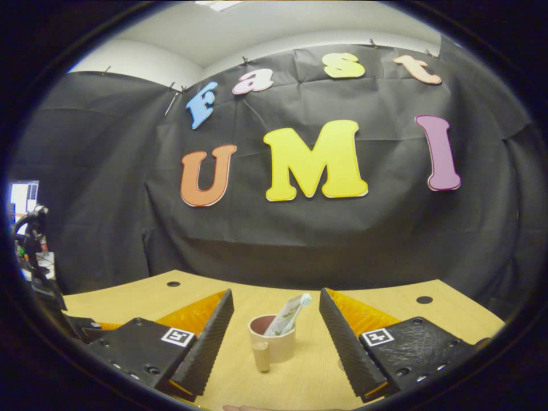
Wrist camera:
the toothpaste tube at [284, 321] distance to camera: 0.229m
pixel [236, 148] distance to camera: 0.750m
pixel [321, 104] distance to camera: 0.623m
